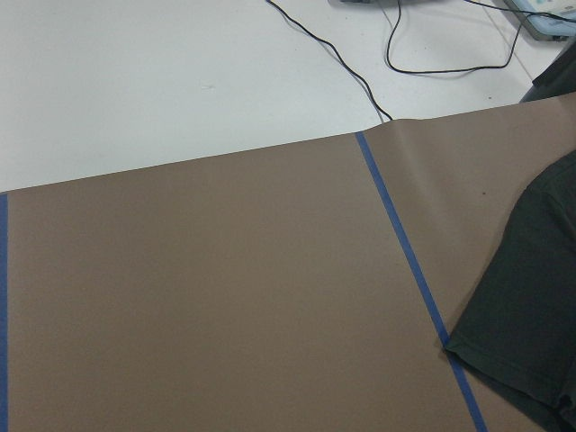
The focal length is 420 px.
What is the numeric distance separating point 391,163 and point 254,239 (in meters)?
0.191

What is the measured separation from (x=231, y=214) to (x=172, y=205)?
64 mm

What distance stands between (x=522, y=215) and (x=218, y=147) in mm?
405

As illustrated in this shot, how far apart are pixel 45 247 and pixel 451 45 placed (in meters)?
0.721

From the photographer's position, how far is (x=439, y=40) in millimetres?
760

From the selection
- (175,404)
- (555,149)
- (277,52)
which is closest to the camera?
(175,404)

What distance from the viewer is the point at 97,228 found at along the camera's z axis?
1.406 ft

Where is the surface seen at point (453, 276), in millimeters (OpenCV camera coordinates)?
(175, 62, 445)

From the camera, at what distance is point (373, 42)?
0.739 m

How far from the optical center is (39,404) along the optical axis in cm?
35.5

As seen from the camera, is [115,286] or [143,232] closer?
[115,286]

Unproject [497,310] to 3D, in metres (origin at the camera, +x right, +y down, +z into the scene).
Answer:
(0.216, 0.095, 0.432)

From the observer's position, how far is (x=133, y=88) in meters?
0.638

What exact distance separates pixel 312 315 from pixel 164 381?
0.149 meters

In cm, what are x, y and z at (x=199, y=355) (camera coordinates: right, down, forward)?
(-8.2, 12.7, 38.5)

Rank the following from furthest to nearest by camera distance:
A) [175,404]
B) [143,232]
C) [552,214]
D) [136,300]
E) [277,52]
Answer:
[277,52]
[552,214]
[143,232]
[136,300]
[175,404]

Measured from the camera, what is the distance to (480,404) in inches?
15.43

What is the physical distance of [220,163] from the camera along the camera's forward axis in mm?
477

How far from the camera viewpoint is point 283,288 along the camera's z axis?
16.59 inches

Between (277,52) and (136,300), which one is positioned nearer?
(136,300)

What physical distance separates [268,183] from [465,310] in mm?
248

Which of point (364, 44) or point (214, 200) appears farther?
point (364, 44)

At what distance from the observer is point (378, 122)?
0.661 m
